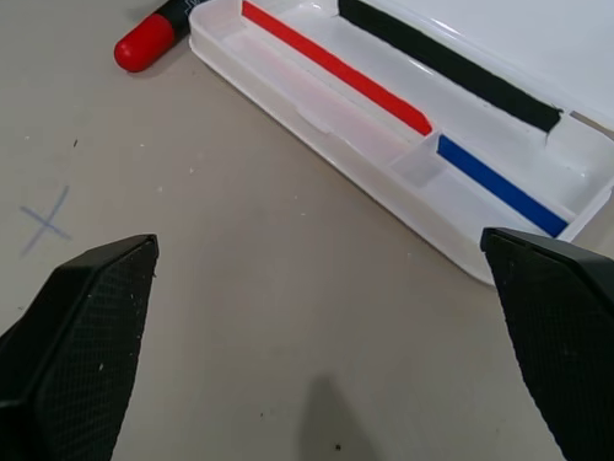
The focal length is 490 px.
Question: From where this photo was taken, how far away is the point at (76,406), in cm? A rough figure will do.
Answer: 6 cm

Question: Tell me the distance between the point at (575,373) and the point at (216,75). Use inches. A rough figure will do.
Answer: 9 in

